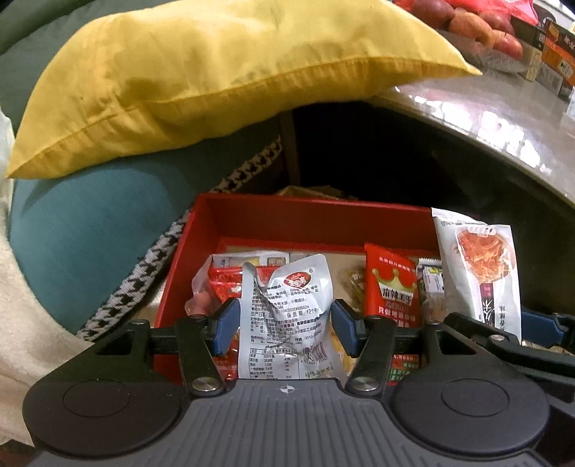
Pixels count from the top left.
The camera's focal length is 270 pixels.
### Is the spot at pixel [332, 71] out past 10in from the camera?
nope

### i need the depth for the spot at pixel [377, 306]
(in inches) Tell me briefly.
8in, roughly.

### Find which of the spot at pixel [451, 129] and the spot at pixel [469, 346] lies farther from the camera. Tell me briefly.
The spot at pixel [451, 129] is more distant.

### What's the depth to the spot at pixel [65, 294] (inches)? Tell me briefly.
About 6in.

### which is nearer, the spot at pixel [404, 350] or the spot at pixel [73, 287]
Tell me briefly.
The spot at pixel [404, 350], by the look of it.

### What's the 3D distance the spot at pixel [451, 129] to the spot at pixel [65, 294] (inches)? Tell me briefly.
The distance is about 13in.

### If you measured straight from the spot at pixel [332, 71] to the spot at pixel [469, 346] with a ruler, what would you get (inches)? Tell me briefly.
It's about 7in.

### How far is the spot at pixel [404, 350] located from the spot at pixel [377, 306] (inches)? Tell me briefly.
Approximately 5in.

